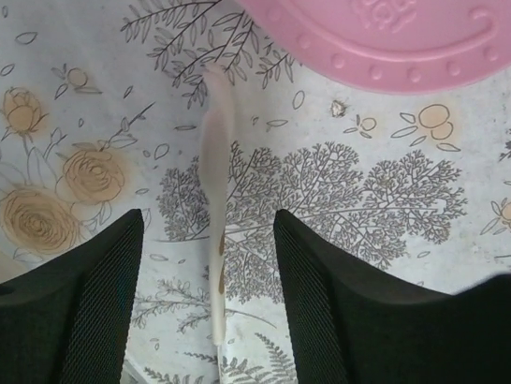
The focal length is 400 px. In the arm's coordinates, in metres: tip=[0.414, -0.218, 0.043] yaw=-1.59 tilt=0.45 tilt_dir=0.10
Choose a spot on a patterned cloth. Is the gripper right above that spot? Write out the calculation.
Patterned cloth: pixel (17, 47)
Where the gripper would land: (214, 181)
Gap right in the picture ≈ -0.076 m
Gap up in the picture ≈ 0.056 m
Picture right, in the arm's axes = (cos(yaw), sin(yaw)) = (cos(-1.59), sin(-1.59)) = (-0.019, -1.000)
Picture up, in the arm's axes = (-sin(yaw), cos(yaw)) = (1.000, -0.019)
Move = gap right · picture right + gap up · picture up = -0.076 · (-0.019, -1.000) + 0.056 · (1.000, -0.019) = (0.057, 0.075) m
Goal = tip + move = (0.414, -0.218) + (0.057, 0.075) = (0.471, -0.143) m
Distance to move = √(0.057² + 0.075²) = 0.094 m
Lined up (within 0.02 m)? 0.094 ≥ 0.02, so no
